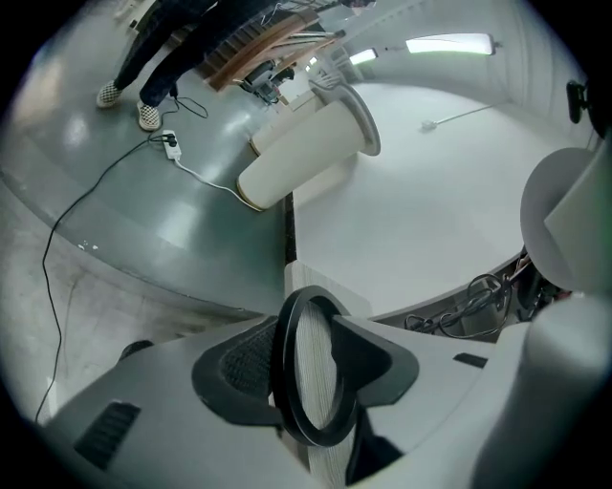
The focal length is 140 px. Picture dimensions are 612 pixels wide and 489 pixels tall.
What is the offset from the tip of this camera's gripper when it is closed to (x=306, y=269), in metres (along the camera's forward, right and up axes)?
(0.072, -0.007, 0.023)

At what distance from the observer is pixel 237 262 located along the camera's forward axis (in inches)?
24.27

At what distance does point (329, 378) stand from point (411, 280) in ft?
1.660

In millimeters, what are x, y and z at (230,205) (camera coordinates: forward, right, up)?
(709, -398, 216)

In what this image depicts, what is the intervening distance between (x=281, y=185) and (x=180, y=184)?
1.670 feet

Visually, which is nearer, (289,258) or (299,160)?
(299,160)

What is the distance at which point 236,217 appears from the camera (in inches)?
28.20

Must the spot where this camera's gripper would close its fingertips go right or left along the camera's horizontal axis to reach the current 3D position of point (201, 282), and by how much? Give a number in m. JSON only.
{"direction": "left", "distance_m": 0.381}

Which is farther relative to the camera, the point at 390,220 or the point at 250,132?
the point at 250,132

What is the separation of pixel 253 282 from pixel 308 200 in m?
0.720

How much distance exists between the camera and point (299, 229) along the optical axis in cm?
96.3

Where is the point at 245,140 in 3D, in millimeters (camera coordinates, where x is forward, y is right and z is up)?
(1098, -552, 968)

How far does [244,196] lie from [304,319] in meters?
0.832

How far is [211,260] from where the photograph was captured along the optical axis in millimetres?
516

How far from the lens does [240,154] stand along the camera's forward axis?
0.964 meters

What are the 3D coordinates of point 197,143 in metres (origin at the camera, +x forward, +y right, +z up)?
(0.638, -0.648, 0.616)

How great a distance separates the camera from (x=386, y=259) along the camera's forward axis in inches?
22.28

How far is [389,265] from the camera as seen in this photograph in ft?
1.796

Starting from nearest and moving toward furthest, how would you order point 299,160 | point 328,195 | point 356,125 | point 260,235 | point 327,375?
point 327,375 → point 356,125 → point 299,160 → point 260,235 → point 328,195

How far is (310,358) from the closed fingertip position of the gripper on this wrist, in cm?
5.7

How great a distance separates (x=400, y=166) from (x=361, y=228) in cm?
49.0

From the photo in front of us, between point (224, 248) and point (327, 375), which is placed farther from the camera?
point (224, 248)

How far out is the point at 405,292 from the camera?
46.7 cm

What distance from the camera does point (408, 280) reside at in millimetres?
479

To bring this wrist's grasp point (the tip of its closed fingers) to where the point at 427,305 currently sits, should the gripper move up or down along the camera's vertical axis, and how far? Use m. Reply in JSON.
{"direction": "down", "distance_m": 0.097}

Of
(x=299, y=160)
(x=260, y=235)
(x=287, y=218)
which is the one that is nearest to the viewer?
(x=299, y=160)

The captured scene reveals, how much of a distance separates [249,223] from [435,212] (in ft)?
3.073
